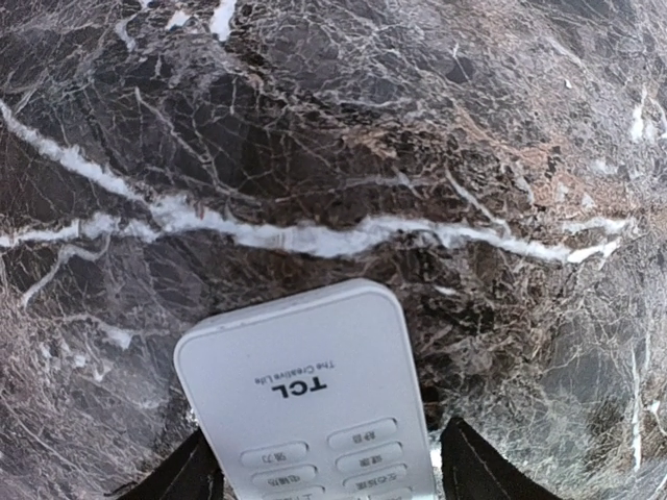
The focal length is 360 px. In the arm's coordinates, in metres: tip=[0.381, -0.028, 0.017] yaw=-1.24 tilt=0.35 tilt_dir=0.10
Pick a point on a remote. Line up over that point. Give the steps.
Remote: at (299, 382)
Where the gripper would land: (333, 441)
Offset right in the picture ≈ -0.008 m
Offset up in the picture ≈ 0.025 m
Picture right, in the arm's axes = (cos(yaw), sin(yaw)) = (cos(-1.24), sin(-1.24)) = (0.325, -0.946)
Picture up, in the arm's axes = (-sin(yaw), cos(yaw)) = (0.946, 0.325)
Move = offset right × picture right + offset up × picture up = -0.008 × (0.325, -0.946) + 0.025 × (0.946, 0.325) = (0.021, 0.016) m
New position = tip + move = (0.381, -0.028) + (0.021, 0.016) = (0.402, -0.012) m
Length of the move = √(0.021² + 0.016²) = 0.026 m
Lined up before moving (within 0.02 m)? 0.026 ≥ 0.02, so no
